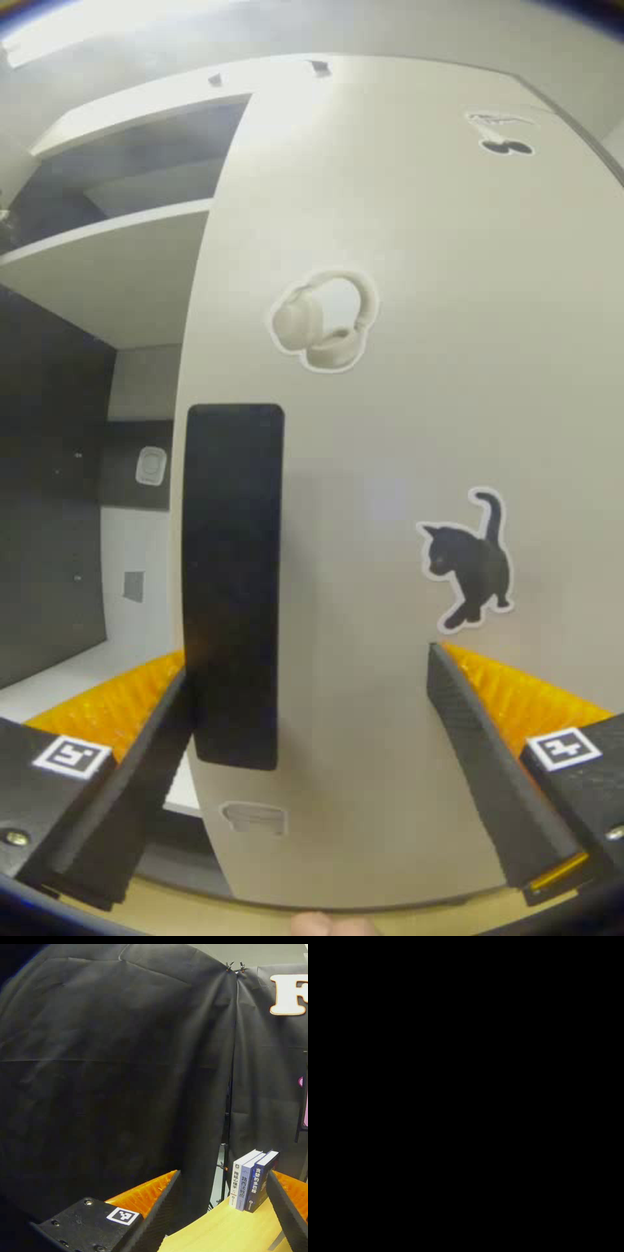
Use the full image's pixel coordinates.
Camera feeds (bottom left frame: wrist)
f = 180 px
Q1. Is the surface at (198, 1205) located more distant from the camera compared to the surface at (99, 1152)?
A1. yes

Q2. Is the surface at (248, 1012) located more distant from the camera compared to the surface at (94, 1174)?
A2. yes

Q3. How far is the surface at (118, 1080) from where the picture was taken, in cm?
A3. 51.5 centimetres

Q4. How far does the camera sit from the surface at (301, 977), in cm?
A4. 42.7 centimetres

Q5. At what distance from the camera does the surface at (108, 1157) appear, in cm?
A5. 51.8 centimetres

